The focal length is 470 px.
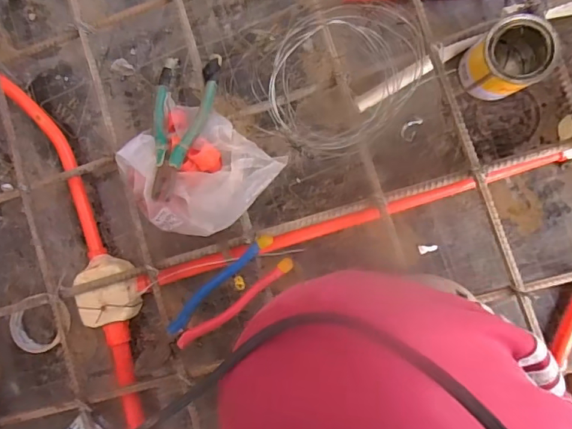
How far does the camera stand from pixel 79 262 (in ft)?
2.382

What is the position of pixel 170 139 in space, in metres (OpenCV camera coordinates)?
(-0.159, -0.103, 0.627)

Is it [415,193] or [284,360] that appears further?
[415,193]

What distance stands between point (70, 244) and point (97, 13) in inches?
14.80

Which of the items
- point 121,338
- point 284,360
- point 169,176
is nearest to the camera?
point 284,360

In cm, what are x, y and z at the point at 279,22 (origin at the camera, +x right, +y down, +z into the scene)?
(-1.1, -29.2, 69.7)

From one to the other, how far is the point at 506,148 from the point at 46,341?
2.426 feet

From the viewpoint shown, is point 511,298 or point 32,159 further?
point 32,159

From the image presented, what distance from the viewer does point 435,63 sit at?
641 millimetres

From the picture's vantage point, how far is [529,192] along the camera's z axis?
0.667 m

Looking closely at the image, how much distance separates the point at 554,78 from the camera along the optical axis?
2.011 ft

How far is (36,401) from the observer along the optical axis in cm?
72.6

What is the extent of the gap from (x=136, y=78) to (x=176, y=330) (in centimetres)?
38.4

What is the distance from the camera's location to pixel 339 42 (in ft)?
2.268

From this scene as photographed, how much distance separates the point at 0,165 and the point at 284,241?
486 millimetres

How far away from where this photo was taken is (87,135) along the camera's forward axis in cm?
71.2

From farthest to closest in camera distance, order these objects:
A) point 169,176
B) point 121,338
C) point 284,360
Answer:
point 121,338 → point 169,176 → point 284,360

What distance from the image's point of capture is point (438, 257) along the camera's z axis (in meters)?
0.690

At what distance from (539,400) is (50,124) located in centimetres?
67.9

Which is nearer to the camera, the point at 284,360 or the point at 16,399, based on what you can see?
the point at 284,360

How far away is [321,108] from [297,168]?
0.317 ft

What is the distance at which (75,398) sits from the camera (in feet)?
2.159

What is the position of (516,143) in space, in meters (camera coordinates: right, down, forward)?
(0.307, -0.097, 0.660)
